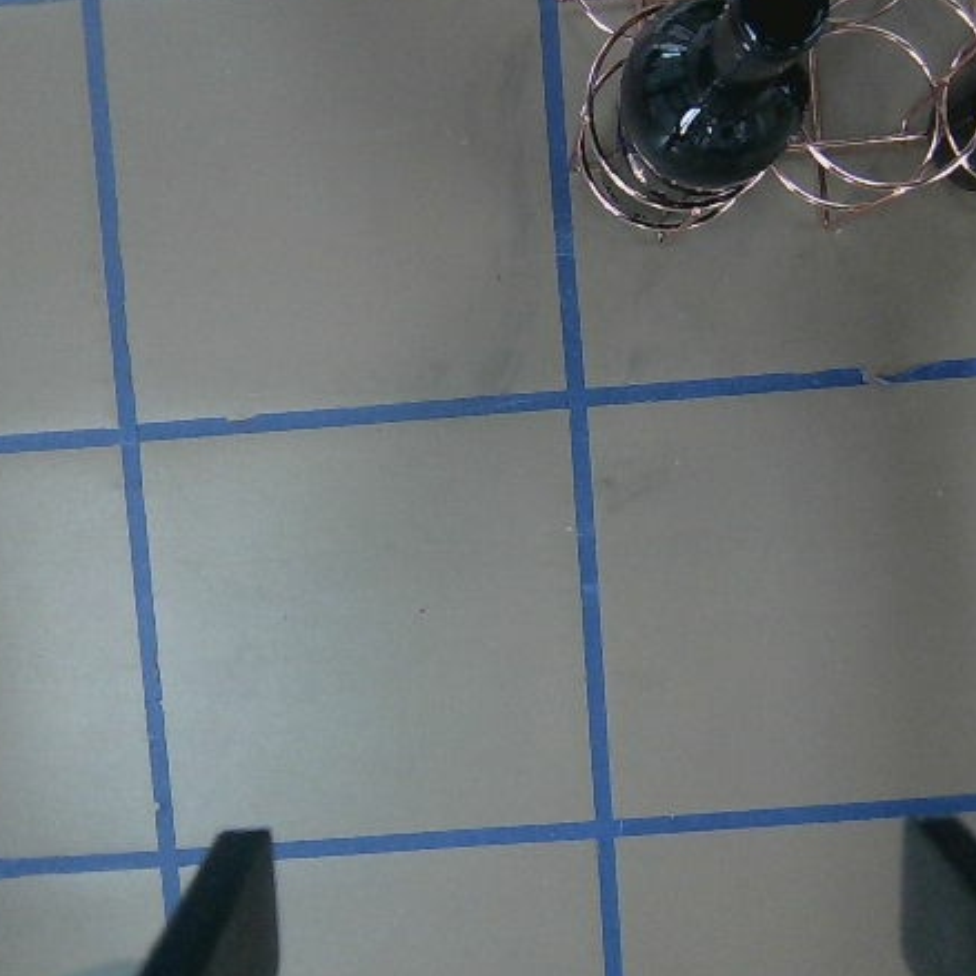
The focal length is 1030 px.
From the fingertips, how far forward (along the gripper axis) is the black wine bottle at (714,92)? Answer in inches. approximately 8.4 inches
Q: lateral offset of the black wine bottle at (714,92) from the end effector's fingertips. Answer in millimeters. 60 millimeters to the right
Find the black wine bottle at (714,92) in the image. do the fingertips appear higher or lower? lower
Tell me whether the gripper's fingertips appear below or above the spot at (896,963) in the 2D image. above
